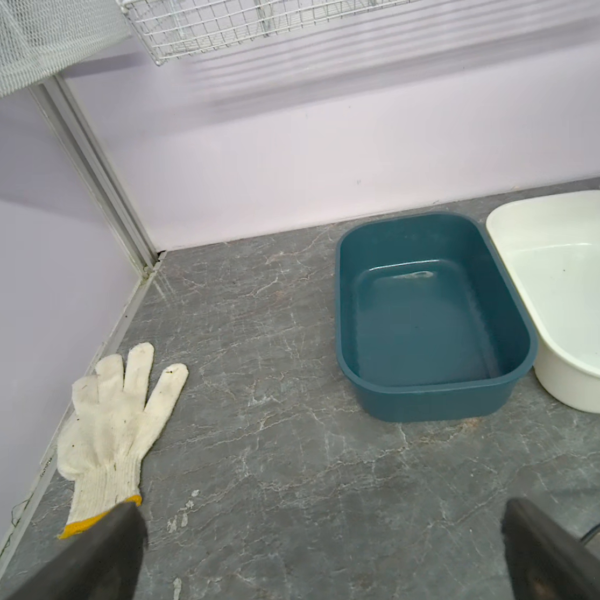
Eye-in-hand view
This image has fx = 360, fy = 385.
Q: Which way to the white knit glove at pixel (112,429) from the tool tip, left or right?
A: Left.
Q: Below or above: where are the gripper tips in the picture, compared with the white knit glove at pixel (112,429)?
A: Below.
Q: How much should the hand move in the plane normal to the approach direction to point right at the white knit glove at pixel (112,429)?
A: Left: 21.3 cm, then down: 18.5 cm.
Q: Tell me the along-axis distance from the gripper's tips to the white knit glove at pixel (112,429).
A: 23.8 cm.
